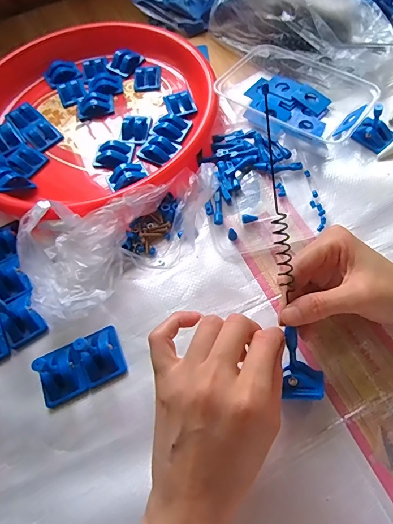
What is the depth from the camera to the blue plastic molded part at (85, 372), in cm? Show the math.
Edges: (41, 385), (121, 347)
Actual span across the view ≈ 7.3 cm
Span in pixels = √((121 - 41)² + (385 - 347)²) = 89 px
Focal length ≈ 380 px
Distance = focal length · actual span / span in pixels = 380 · 7.3 / 89 = 31.2 cm
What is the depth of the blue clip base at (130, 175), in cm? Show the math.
Edges: (108, 184), (144, 166)
Actual span across the view ≈ 4.4 cm
Span in pixels = √((144 - 108)² + (184 - 166)²) = 40 px
Distance = focal length · actual span / span in pixels = 380 · 4.4 / 40 = 41.8 cm
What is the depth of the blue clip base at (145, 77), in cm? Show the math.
Edges: (133, 79), (161, 79)
Actual span across the view ≈ 3.6 cm
Span in pixels = 161 - 133 = 28 px
Distance = focal length · actual span / span in pixels = 380 · 3.6 / 28 = 48.9 cm
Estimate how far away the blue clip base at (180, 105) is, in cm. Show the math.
Edges: (166, 111), (193, 101)
Actual span across the view ≈ 3.5 cm
Span in pixels = √((193 - 166)² + (111 - 101)²) = 29 px
Distance = focal length · actual span / span in pixels = 380 · 3.5 / 29 = 45.9 cm
